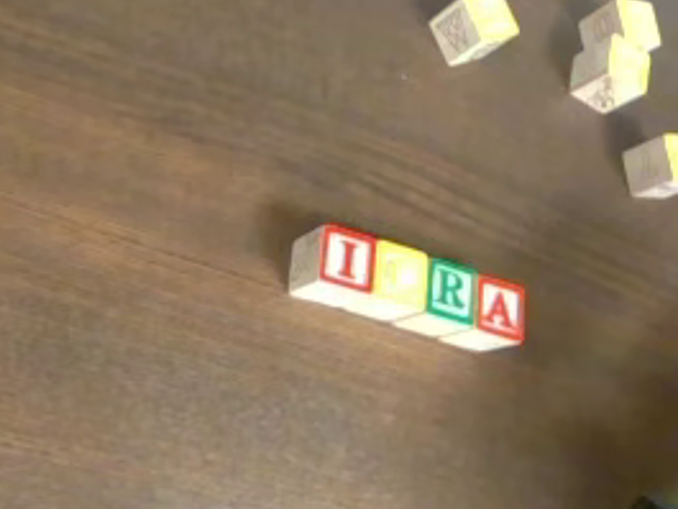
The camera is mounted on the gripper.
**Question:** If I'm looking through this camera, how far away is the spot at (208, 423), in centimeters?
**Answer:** roughly 37.9 cm

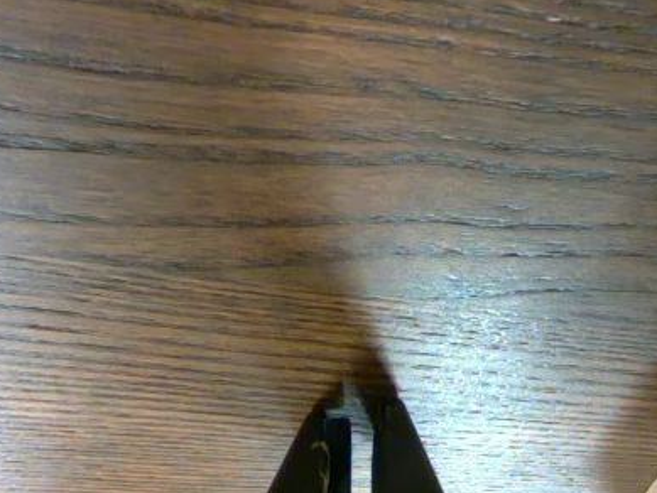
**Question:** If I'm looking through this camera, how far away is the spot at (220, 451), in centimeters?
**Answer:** roughly 9.8 cm

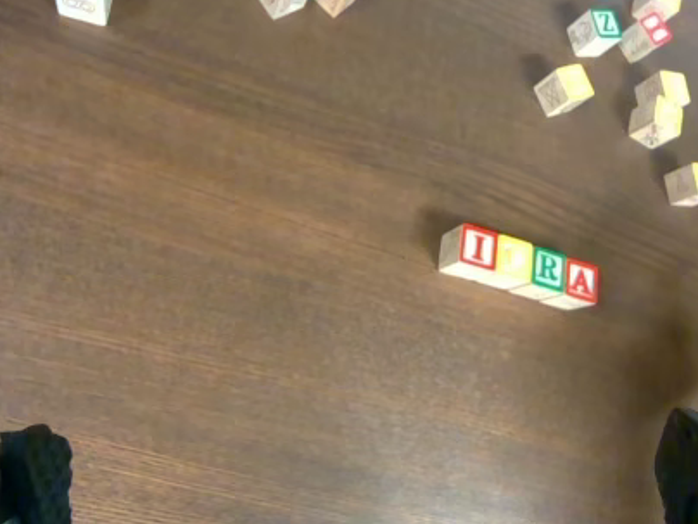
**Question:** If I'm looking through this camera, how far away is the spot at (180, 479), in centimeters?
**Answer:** roughly 32.5 cm

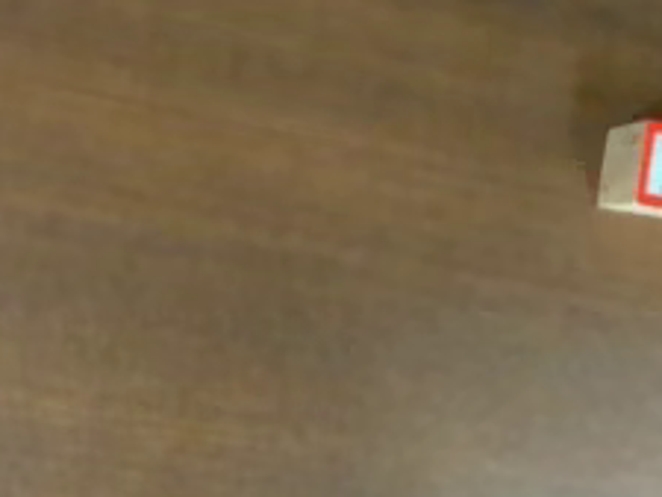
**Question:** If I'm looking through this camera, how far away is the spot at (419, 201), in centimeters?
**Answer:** roughly 33.8 cm

